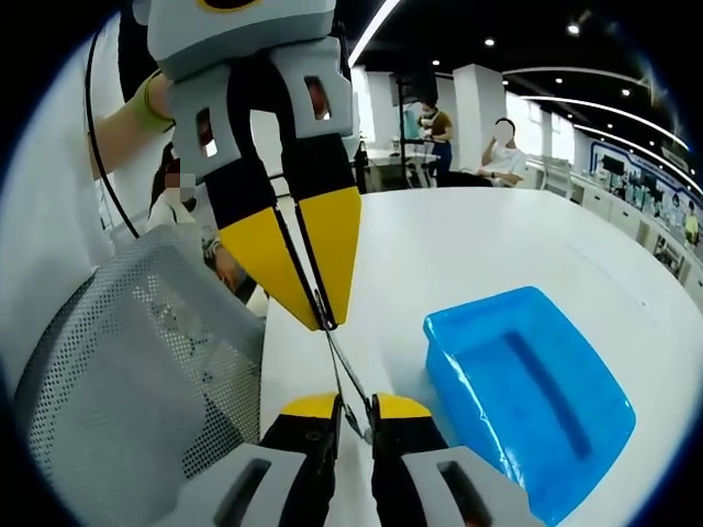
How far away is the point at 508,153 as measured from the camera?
151.3cm

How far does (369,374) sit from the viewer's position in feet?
0.597

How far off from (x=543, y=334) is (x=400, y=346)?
135 mm

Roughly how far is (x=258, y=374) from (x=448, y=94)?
5213 millimetres

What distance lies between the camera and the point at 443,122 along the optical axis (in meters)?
1.949

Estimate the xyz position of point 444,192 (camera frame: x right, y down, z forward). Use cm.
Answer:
(27.4, -27.0, 63.8)

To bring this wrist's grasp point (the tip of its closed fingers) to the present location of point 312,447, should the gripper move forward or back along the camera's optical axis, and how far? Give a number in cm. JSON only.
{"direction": "back", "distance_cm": 6.9}

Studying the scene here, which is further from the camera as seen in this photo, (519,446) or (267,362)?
(267,362)

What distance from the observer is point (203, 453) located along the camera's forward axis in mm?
128

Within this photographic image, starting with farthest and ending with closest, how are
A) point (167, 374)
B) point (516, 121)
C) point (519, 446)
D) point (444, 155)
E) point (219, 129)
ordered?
point (516, 121)
point (444, 155)
point (167, 374)
point (519, 446)
point (219, 129)

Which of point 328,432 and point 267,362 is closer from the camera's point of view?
point 328,432

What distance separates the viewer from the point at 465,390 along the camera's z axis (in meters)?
0.110

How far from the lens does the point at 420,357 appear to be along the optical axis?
19.1 cm

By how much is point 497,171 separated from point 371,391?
7.093 feet

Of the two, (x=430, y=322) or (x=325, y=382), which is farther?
(x=325, y=382)

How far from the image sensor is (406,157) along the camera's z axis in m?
1.819

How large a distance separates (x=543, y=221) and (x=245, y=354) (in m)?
0.673

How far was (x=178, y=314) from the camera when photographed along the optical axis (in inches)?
6.37

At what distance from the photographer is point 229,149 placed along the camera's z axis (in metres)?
0.063

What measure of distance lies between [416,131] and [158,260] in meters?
1.850

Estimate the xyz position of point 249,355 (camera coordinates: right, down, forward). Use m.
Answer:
(-0.108, 0.077, 0.214)

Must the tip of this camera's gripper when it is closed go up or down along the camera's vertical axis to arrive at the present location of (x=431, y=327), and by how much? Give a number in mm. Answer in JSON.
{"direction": "up", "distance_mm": 30}

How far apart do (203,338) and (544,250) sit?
0.516 metres

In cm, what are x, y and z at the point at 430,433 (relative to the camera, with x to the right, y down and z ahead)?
(2.6, 5.2, 6.4)

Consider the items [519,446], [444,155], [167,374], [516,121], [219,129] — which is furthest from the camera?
[516,121]

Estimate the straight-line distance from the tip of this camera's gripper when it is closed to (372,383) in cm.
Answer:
5.4

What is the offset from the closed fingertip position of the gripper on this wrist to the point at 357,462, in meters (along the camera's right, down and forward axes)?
(-0.002, 0.060, -0.004)
